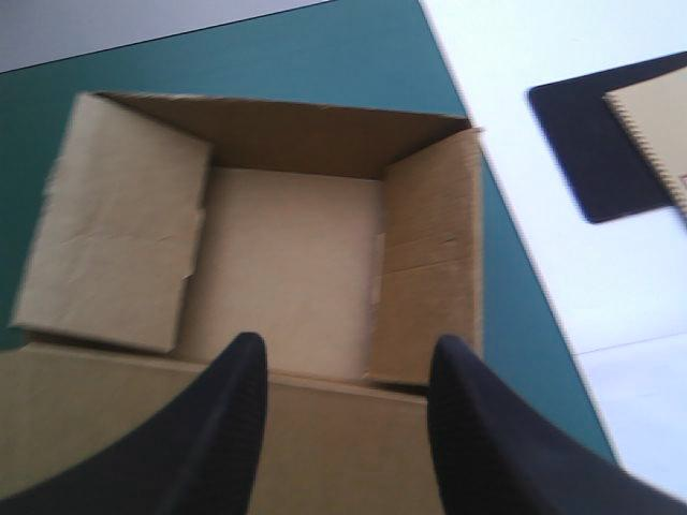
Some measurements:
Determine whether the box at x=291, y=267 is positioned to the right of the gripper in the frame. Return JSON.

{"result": false}

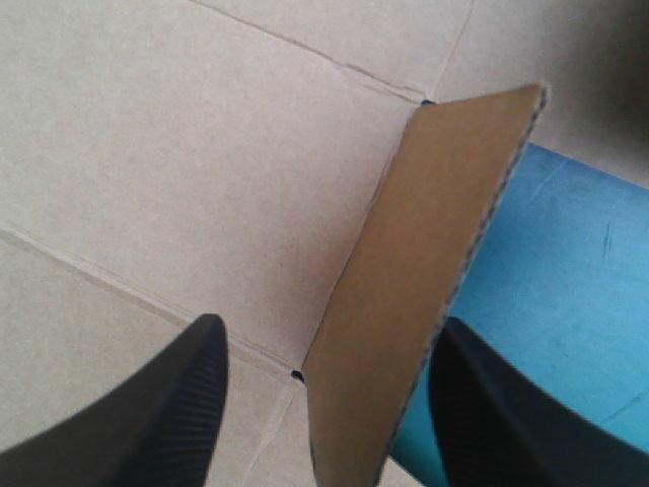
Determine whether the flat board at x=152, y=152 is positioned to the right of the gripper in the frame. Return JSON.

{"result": false}

